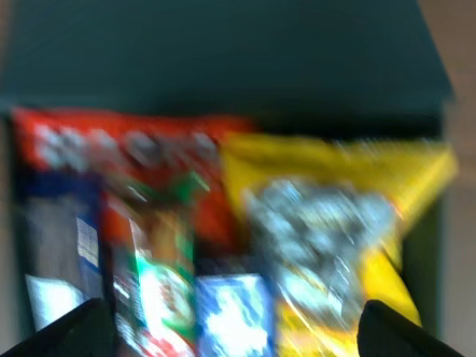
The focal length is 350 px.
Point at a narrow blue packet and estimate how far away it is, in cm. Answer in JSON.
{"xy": [235, 310], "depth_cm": 15.2}
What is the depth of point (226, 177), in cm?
18.2
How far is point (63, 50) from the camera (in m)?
0.144
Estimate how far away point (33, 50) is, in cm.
14.3
